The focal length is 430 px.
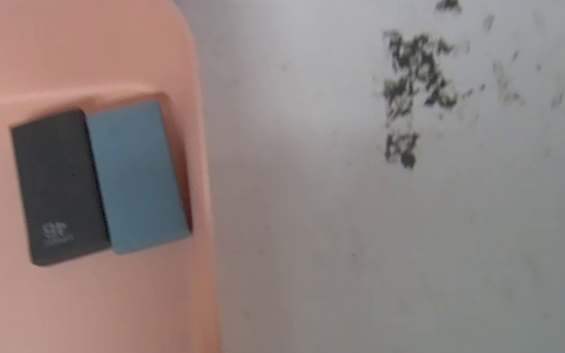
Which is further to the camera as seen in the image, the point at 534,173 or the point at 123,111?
the point at 534,173

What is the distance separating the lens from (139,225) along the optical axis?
12.8 centimetres

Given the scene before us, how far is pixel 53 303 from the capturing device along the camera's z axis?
0.127 m

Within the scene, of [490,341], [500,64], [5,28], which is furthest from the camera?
[500,64]

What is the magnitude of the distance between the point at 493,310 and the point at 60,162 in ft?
0.481

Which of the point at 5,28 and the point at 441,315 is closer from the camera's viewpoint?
the point at 5,28

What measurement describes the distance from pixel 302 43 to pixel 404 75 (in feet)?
0.123

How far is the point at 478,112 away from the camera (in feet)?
0.549

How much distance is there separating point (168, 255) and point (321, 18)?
0.098 meters

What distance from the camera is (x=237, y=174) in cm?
15.0

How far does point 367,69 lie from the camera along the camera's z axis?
0.167m

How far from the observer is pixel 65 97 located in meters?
0.147

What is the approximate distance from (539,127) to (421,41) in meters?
0.049

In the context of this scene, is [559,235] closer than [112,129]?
No

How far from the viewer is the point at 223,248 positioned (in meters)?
0.142

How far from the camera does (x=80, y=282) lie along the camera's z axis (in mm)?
130

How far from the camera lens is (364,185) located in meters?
0.155

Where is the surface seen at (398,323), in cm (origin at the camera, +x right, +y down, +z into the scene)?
(3.6, 4.5, 14.3)

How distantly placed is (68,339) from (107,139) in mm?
62

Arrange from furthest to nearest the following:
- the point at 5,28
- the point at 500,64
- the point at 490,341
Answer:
the point at 500,64 > the point at 490,341 > the point at 5,28

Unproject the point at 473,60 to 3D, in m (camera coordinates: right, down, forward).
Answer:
(0.065, -0.036, 0.173)

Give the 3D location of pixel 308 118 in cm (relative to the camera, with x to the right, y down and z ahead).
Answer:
(0.8, -1.8, 15.9)

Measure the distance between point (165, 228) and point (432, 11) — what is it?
12.2 centimetres
